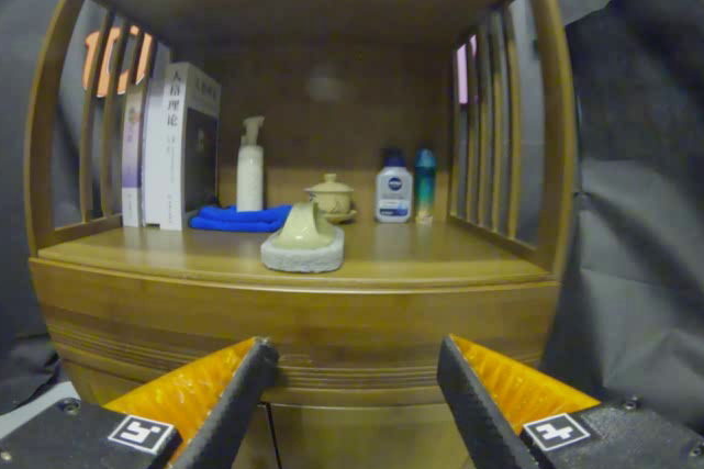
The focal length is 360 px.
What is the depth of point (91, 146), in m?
0.373
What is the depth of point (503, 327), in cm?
28.9
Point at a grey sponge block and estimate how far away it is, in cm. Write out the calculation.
Position in the image: (283, 259)
Edges: (261, 260), (343, 248)
Span in pixels = √((343 − 261)² + (260 − 248)²) = 83 px
Real span ≈ 7.2 cm
Distance = focal length × real span / span in pixels = 360 × 7.2 / 83 = 31.2 cm
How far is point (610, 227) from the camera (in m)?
0.757
